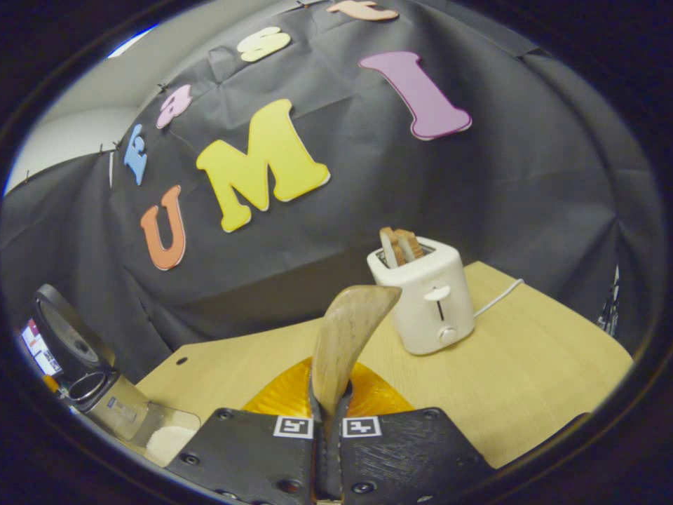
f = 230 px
Between pixel (260, 226) and the wooden spoon near (345, 330), which is nearer the lens?
The wooden spoon near (345, 330).
Is pixel (268, 206) at a shallower depth than pixel (345, 105)? Write 1 for yes and 0 for no.
0
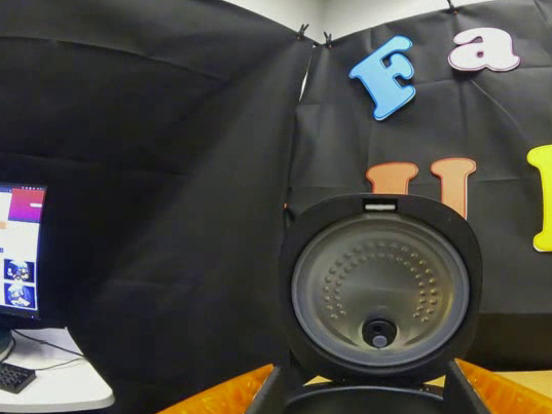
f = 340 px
Between pixel (388, 24) and pixel (455, 182), which is nearer the lens?
Pixel (455, 182).
Is pixel (299, 115) at a shallower depth than pixel (497, 135)? Write 1 for yes and 0 for no.
0
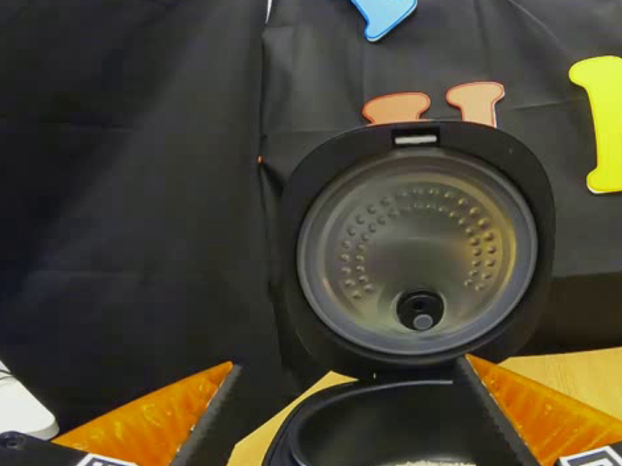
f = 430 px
Between pixel (567, 108) and pixel (207, 45), which is nearer the lens?
Pixel (567, 108).
Is pixel (193, 15) at a shallower depth than pixel (285, 188)? Write 1 for yes and 0 for no.
0
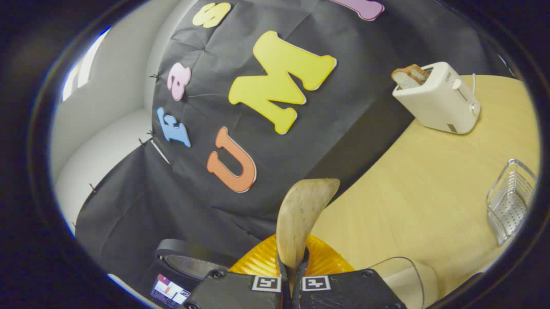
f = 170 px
Between the spoon bowl near (304, 211) and the table near (425, 186), which is nearer the lens?
The spoon bowl.
Is pixel (269, 196) at a shallower depth than pixel (385, 93)? Write 1 for yes and 0 for no.
0
